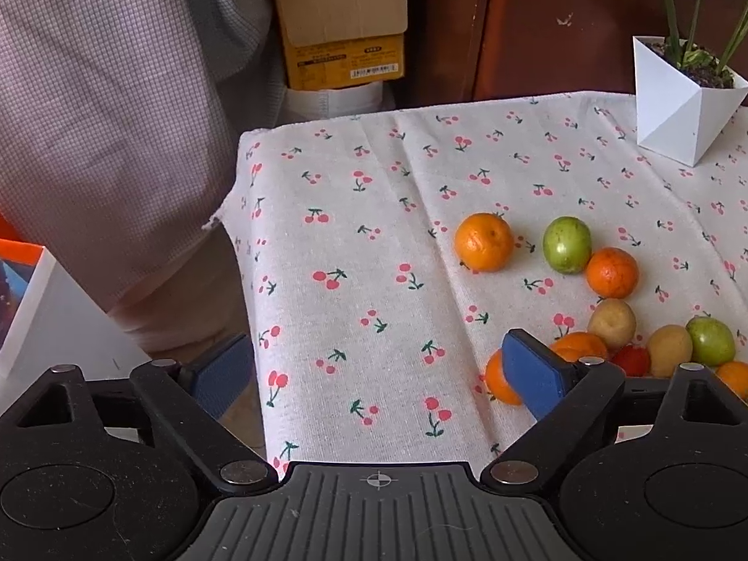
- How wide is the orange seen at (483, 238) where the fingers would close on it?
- 3.2 cm.
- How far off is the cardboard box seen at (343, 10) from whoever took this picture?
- 40.5 cm.
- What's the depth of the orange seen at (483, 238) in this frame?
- 23.9 cm.
